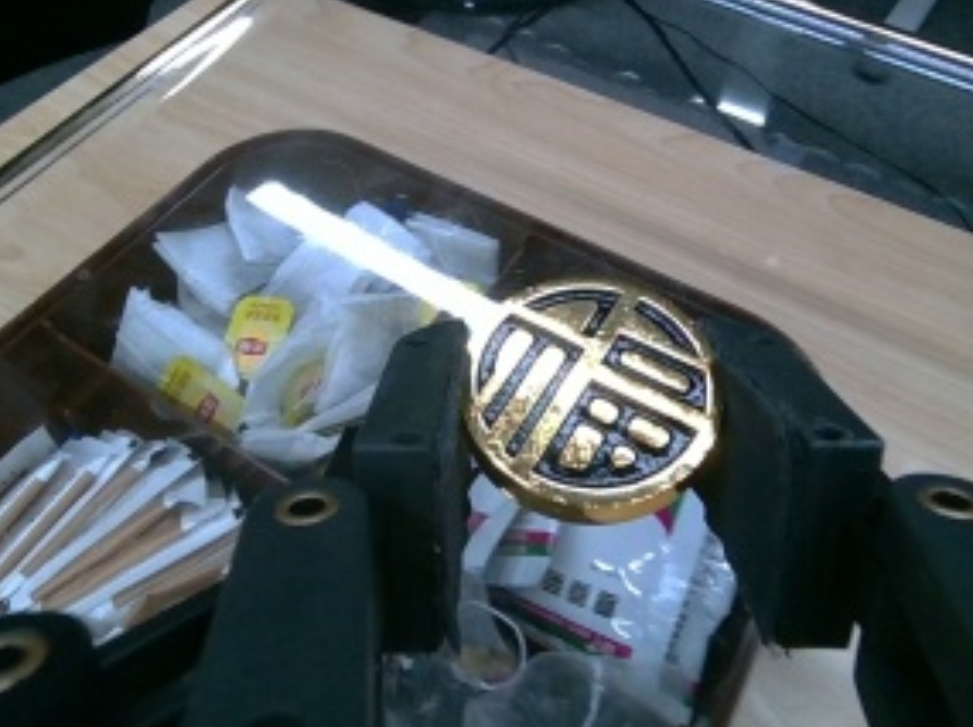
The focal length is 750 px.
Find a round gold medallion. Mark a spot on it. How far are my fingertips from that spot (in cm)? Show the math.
Where the fingertips would meet: pixel (576, 367), depth ≈ 11.2 cm
Round gold medallion: pixel (592, 418), depth ≈ 8.9 cm
Ahead = object depth - fingertip depth = 8.9 - 11.2 = -2.3 cm
Right of the fingertips ≈ 0.0 cm
Down from the fingertips ≈ 0.5 cm
Distance = √(ahead² + right² + down²) = √((-2.3)² + 0.0² + 0.5²) = 2.4 cm
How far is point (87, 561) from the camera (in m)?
0.222
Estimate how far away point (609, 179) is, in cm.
38.0
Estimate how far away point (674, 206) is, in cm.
37.0
